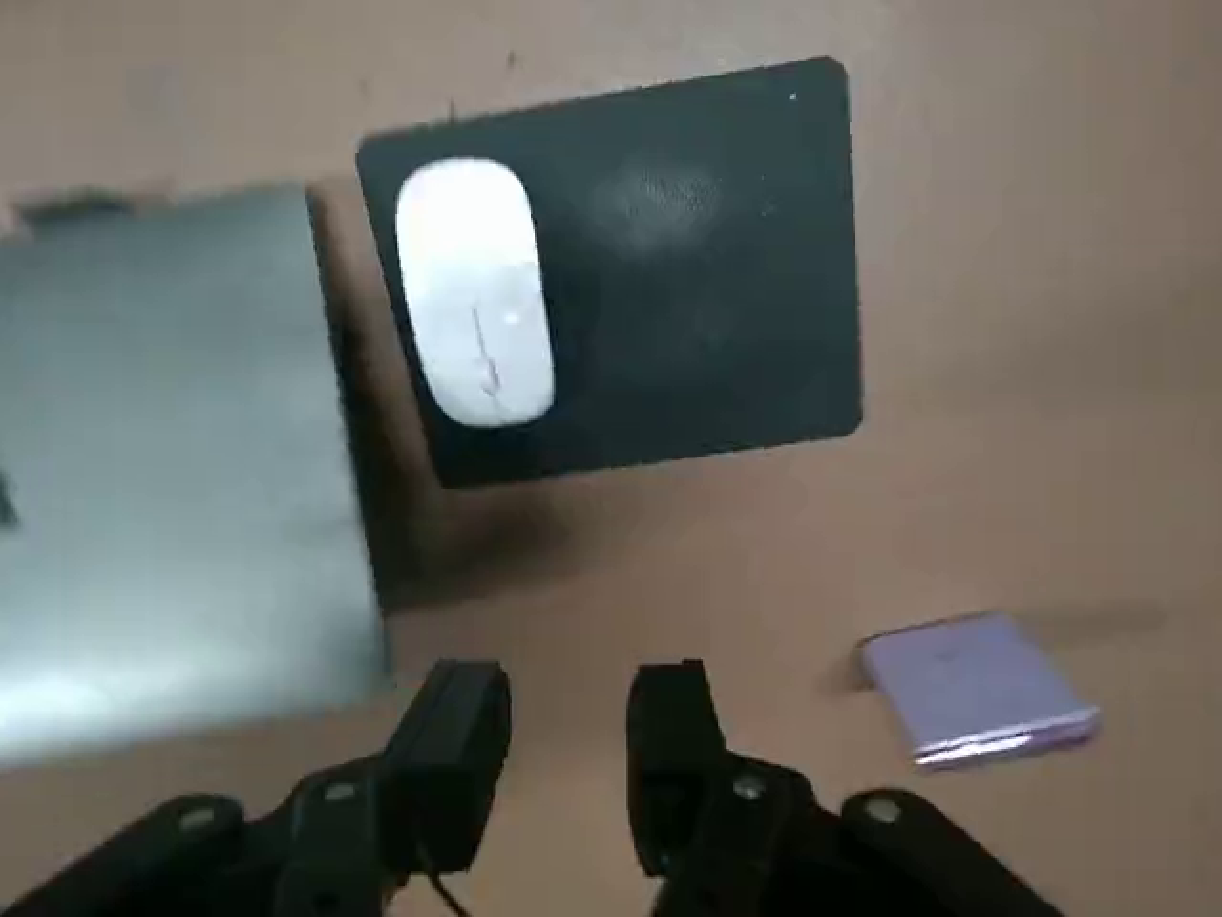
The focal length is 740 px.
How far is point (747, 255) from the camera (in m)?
0.327
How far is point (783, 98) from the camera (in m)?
0.306
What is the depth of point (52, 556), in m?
0.302
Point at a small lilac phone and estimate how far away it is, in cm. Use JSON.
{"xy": [980, 690], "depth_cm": 32.5}
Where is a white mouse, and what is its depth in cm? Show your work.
Position in the image: (478, 314)
Edges: (454, 159), (492, 426)
Size in pixels = sqrt((492 - 454)^2 + (426 - 159)^2) = 270 px
Real size ≈ 11.2 cm
Distance from the camera = focal length * real size / size in pixels = 740 * 11.2 / 270 = 30.7 cm
